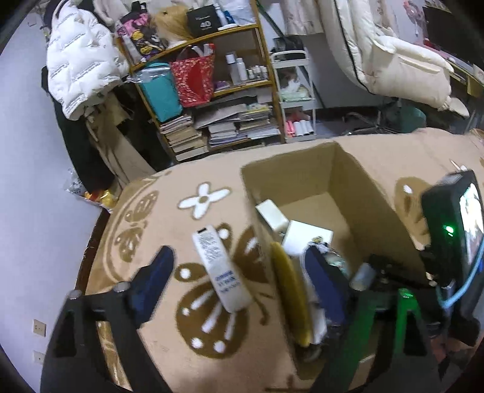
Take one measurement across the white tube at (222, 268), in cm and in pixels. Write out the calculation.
Physical span ≈ 4.1 cm
Edges: (208, 276), (233, 262)
Span in pixels = √((233 − 208)² + (276 − 262)²) = 29 px
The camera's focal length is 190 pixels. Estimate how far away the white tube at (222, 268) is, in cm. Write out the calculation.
Depth = focal length × physical span ÷ span in pixels = 190 × 4.1 ÷ 29 = 26.9 cm
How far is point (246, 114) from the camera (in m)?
0.980
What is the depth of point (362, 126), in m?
1.015
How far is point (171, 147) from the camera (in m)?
1.038
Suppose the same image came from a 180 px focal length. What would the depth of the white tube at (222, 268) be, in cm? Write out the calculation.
Depth = focal length × physical span ÷ span in pixels = 180 × 4.1 ÷ 29 = 25.4 cm
